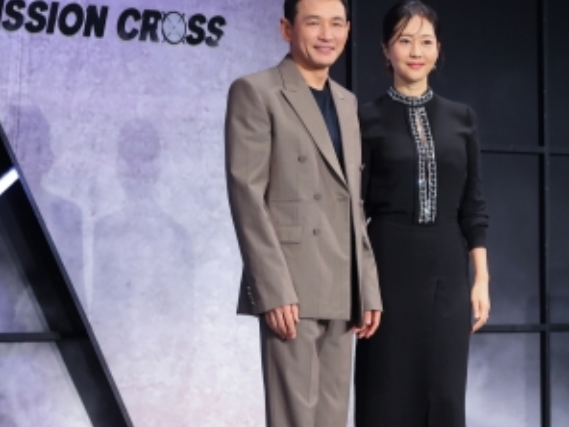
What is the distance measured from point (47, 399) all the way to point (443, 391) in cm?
170

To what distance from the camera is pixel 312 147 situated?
187 inches

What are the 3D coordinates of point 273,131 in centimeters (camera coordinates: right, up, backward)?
(-3, 22, -471)

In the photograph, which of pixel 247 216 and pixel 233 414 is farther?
pixel 233 414

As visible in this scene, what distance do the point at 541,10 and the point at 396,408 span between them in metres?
2.78

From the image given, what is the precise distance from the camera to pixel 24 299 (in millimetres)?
6102

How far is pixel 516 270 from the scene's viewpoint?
7.11 metres

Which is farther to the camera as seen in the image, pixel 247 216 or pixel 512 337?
pixel 512 337

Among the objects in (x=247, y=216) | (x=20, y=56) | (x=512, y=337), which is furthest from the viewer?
(x=512, y=337)

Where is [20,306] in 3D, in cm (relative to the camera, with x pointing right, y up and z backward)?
(-91, -32, -610)

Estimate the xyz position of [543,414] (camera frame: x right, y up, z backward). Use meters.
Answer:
(1.06, -0.82, -7.14)

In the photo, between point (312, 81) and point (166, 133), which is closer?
point (312, 81)

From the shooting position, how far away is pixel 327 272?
468cm

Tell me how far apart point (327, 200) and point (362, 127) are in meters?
0.39

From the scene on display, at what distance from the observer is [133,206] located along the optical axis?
6.19 meters

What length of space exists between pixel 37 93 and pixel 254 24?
0.92 metres

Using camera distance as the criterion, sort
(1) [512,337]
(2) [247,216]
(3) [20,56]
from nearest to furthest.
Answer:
(2) [247,216] < (3) [20,56] < (1) [512,337]

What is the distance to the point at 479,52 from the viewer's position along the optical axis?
23.3 feet

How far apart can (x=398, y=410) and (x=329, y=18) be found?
1.13 m

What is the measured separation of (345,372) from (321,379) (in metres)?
0.07

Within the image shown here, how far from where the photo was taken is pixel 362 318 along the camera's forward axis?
4773 millimetres

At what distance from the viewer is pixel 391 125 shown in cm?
504

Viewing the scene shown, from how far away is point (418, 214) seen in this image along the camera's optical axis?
16.4ft
